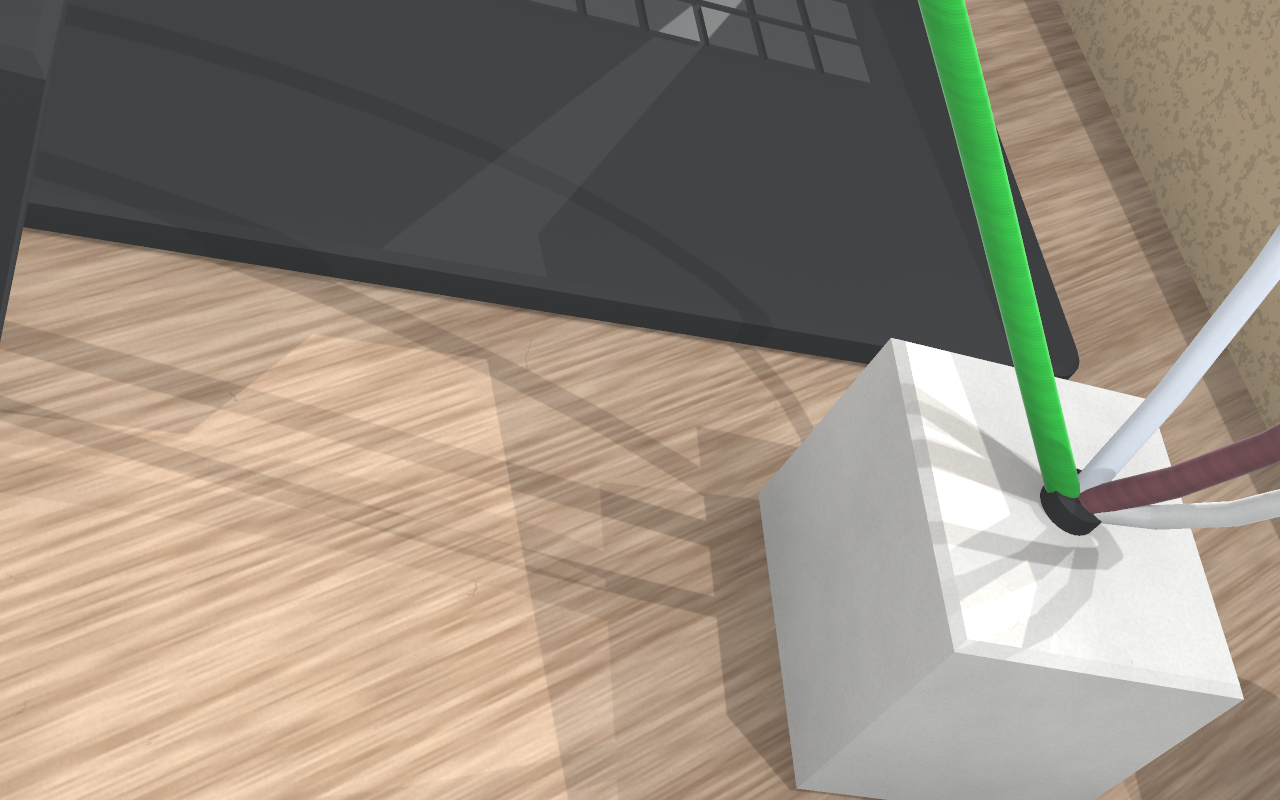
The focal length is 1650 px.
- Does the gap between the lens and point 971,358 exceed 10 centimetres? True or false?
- True.
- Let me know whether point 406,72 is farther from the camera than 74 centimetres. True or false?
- False.
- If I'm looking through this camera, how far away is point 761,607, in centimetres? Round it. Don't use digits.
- Thirty-seven centimetres.
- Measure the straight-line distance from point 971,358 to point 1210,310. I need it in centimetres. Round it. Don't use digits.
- Twenty centimetres.
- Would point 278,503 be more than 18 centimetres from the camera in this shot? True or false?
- True.
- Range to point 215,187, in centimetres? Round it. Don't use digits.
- Thirty-seven centimetres.
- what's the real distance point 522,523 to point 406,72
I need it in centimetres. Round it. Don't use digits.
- Thirteen centimetres.
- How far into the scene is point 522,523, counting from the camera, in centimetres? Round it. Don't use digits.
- Thirty-six centimetres.
